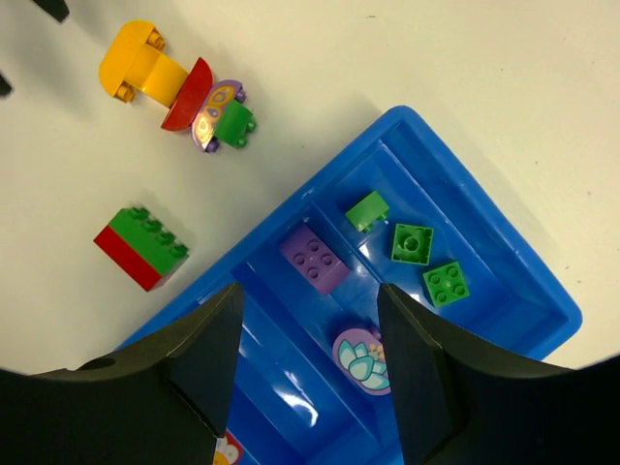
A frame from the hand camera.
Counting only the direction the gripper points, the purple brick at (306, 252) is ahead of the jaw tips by 12 centimeters.
